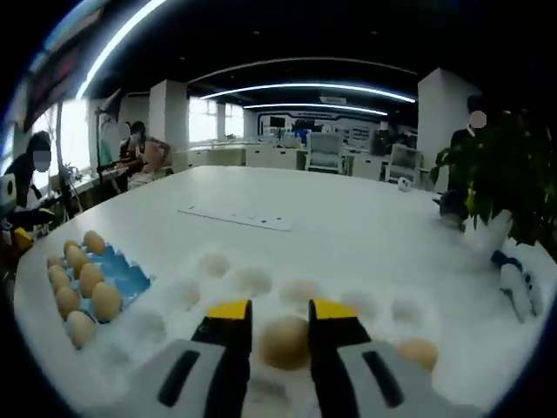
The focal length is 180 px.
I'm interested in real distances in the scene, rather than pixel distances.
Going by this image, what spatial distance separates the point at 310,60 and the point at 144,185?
3764 mm

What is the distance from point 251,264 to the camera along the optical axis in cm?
19.8

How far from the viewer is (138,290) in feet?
0.51

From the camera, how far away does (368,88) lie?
3.30 m

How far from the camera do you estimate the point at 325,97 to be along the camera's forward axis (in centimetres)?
504.3

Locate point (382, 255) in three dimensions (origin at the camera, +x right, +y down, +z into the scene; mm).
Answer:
(165, 65, 260)

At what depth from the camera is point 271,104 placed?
5.54 meters

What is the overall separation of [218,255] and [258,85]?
5267mm

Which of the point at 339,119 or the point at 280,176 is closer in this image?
the point at 280,176

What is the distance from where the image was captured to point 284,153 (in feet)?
7.91

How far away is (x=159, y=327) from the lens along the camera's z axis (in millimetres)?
107

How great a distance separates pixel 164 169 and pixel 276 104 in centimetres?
501.6

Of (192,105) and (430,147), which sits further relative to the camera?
(192,105)

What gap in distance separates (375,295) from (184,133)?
478.3 centimetres

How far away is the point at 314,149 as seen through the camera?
88.08 inches

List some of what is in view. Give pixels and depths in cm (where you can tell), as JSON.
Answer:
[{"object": "white desk", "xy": [305, 209], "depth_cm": 43.1}, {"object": "white tray", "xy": [392, 305], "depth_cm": 13.9}, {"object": "egg", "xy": [285, 341]}]

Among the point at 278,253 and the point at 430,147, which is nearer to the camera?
the point at 278,253

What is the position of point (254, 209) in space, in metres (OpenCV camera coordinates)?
(-0.061, -0.014, 0.421)
